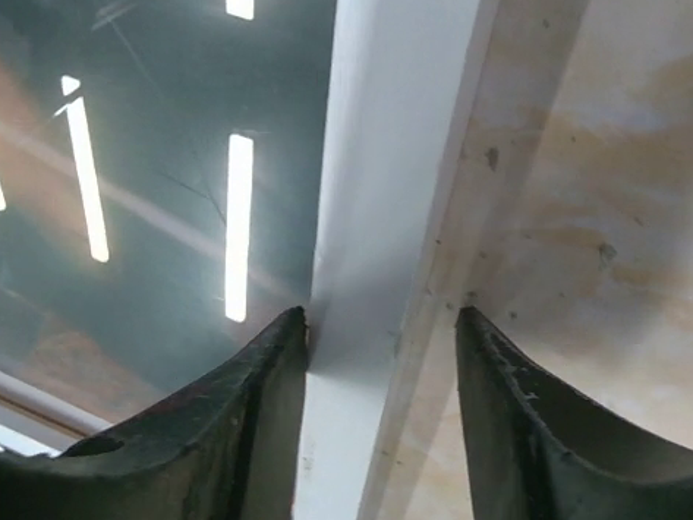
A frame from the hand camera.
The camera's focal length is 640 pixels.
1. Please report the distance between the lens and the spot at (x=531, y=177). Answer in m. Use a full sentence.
From the viewpoint of this photo, the spot at (x=531, y=177) is 0.117 metres away.
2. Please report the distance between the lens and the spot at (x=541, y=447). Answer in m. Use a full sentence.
From the viewpoint of this photo, the spot at (x=541, y=447) is 0.071 metres away.
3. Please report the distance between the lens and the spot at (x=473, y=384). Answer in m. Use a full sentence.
From the viewpoint of this photo, the spot at (x=473, y=384) is 0.113 metres away.
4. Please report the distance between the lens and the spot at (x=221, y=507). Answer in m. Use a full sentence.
From the viewpoint of this photo, the spot at (x=221, y=507) is 0.071 metres away.
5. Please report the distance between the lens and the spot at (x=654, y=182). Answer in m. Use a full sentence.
From the viewpoint of this photo, the spot at (x=654, y=182) is 0.108 metres away.
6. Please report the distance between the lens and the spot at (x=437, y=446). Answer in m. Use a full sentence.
From the viewpoint of this photo, the spot at (x=437, y=446) is 0.188 metres away.
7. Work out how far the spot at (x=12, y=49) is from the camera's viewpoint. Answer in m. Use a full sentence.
In camera coordinates, the spot at (x=12, y=49) has a depth of 0.148 metres.
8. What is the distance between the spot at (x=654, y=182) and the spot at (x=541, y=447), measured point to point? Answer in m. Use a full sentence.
The vector from the spot at (x=654, y=182) to the spot at (x=541, y=447) has a length of 0.060 metres.
